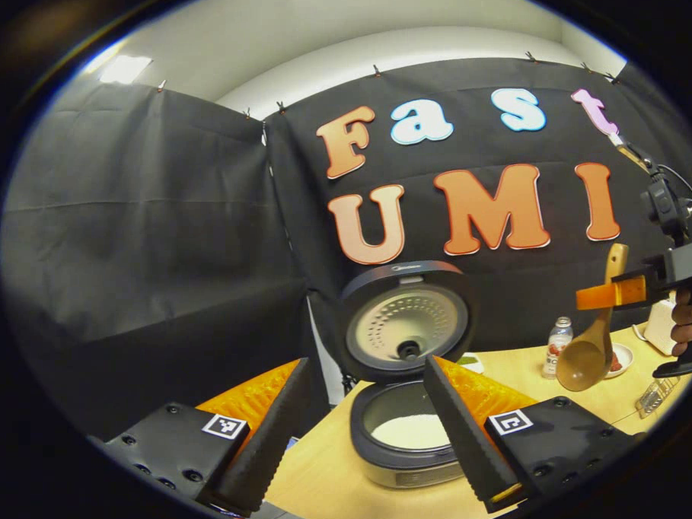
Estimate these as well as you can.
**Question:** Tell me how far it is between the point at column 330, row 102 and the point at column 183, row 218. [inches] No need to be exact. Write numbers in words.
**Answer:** thirty-four inches

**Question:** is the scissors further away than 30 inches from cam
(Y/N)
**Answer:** no scissors visible

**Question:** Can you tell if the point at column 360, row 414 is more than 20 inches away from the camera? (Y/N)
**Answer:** N

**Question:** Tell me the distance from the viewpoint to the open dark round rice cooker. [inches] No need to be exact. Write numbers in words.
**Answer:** fifteen inches

